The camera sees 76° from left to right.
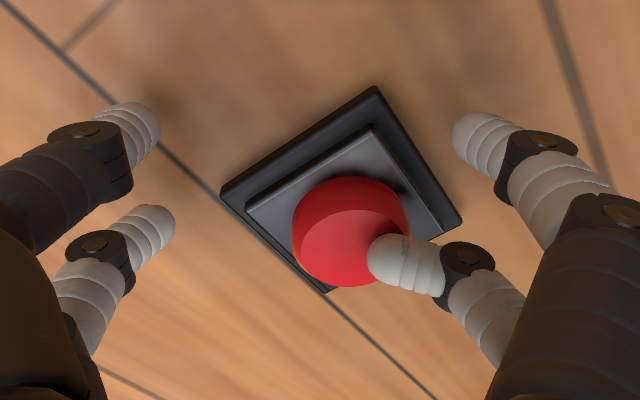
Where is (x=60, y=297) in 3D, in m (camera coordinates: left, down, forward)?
(0.065, 0.024, 0.102)

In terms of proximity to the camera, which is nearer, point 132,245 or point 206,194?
point 132,245

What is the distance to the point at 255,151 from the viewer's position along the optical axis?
150 millimetres

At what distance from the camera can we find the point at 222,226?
6.69 inches

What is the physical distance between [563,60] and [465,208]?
6.4cm

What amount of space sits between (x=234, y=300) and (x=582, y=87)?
16.8 centimetres

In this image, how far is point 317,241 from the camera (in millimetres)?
137

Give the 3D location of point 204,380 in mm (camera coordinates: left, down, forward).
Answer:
(67, 104, 237)

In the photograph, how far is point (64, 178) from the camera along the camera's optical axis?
3.39 inches

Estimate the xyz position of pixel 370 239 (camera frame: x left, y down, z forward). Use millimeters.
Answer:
(-17, 13, 138)

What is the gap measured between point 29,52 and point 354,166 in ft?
0.351

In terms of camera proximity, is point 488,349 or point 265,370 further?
point 265,370

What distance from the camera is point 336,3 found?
12.2cm

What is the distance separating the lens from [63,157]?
0.291 ft

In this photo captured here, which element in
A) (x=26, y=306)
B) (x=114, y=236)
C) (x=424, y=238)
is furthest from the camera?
(x=424, y=238)

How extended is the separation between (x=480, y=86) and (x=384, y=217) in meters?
0.056

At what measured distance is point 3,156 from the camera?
5.74 inches

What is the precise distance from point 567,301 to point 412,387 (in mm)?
221

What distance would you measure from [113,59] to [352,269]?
104mm

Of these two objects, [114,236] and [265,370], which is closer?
[114,236]

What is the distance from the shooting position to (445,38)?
5.09 inches

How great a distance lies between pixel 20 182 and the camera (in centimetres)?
7.9

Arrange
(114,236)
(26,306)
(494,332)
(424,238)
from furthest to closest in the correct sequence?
1. (424,238)
2. (114,236)
3. (494,332)
4. (26,306)
